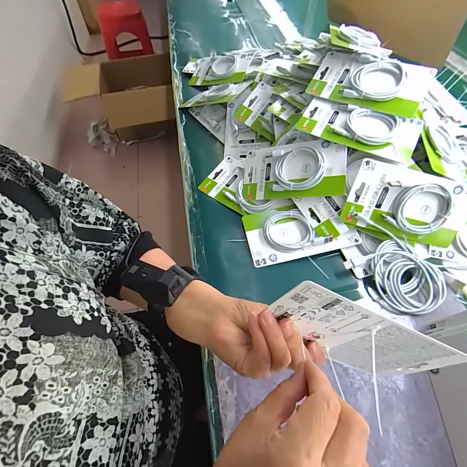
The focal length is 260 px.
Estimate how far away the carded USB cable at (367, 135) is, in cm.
43.0
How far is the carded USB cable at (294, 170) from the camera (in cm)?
45.8
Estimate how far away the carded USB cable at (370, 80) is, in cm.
44.3
